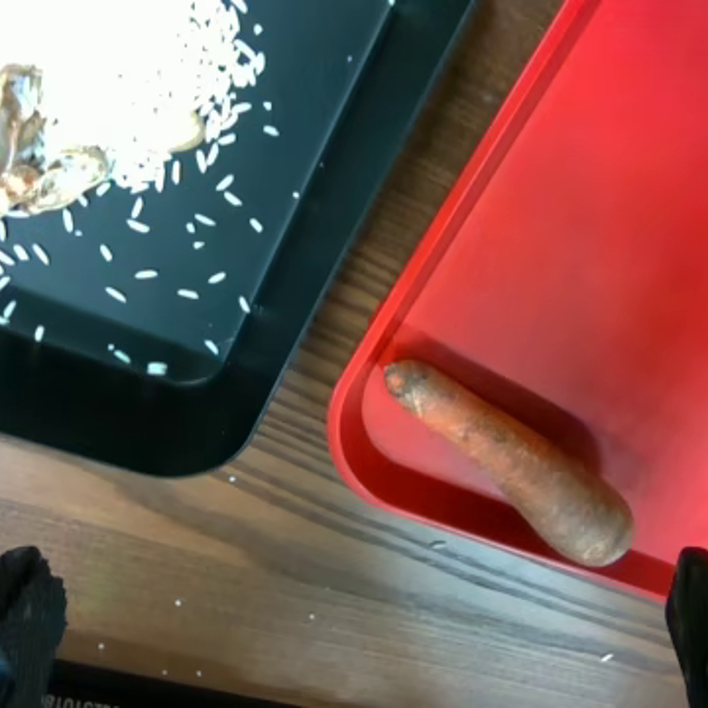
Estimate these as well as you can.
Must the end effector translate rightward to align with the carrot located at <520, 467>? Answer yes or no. yes
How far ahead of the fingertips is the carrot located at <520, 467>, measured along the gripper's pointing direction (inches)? The gripper's remaining advance to be level with the carrot located at <520, 467> is 4.9 in.
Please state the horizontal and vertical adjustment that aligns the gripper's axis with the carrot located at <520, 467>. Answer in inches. The sideways and vertical offset from the gripper's axis to the carrot located at <520, 467> is 2.3 in to the right and 2.7 in down.
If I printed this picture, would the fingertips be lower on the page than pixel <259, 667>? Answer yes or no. No.
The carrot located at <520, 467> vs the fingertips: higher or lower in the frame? The carrot located at <520, 467> is higher in the frame.
